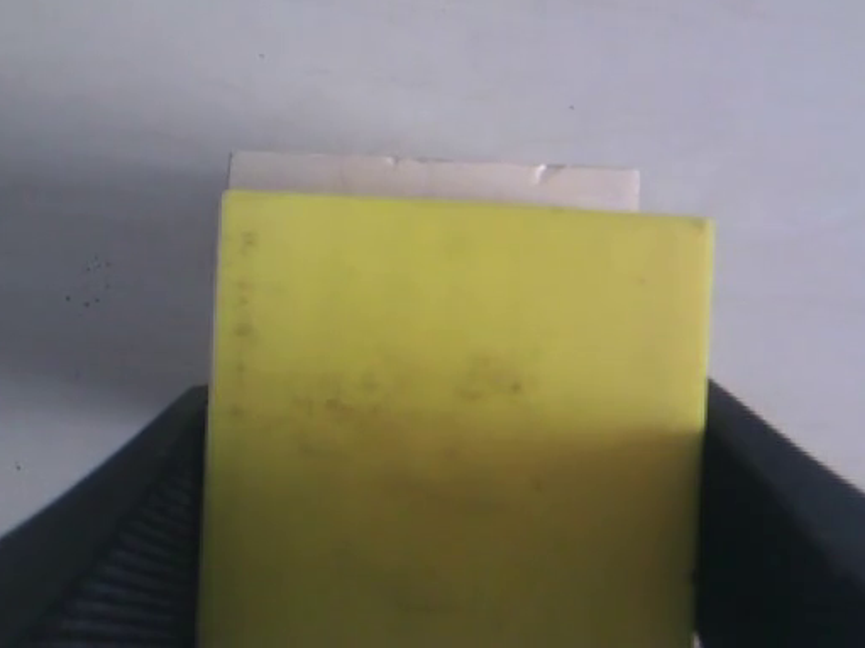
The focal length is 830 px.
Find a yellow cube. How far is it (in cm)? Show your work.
Position in the image: (456, 415)
Endpoints: (209, 417), (700, 441)
Size in the image = √((700 - 209)² + (441 - 417)²) = 492 px
Real size ≈ 5.9 cm
Depth = focal length · real size / size in the image = 830 · 5.9 / 492 = 10.0 cm
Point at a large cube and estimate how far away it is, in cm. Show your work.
Position in the image: (430, 181)
Endpoints: (231, 167), (638, 191)
Size in the image = √((638 - 231)² + (191 - 167)²) = 408 px
Real size ≈ 7.9 cm
Depth = focal length · real size / size in the image = 830 · 7.9 / 408 = 16.1 cm
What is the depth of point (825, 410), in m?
0.24
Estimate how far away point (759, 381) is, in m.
0.24
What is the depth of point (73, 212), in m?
0.24
